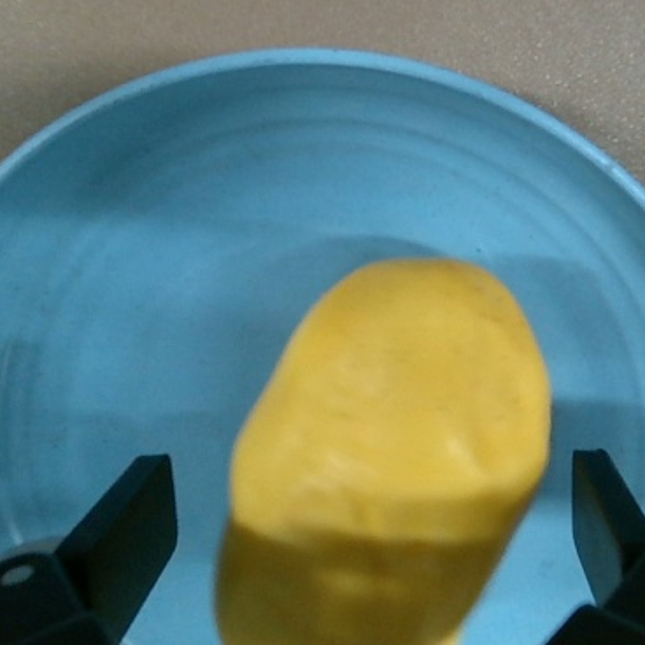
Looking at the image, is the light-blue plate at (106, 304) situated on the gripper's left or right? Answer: Left.
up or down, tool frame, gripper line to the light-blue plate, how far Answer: Up: 4.2 centimeters.
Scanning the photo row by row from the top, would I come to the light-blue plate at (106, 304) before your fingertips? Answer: Yes.
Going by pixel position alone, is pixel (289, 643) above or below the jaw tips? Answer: Below.
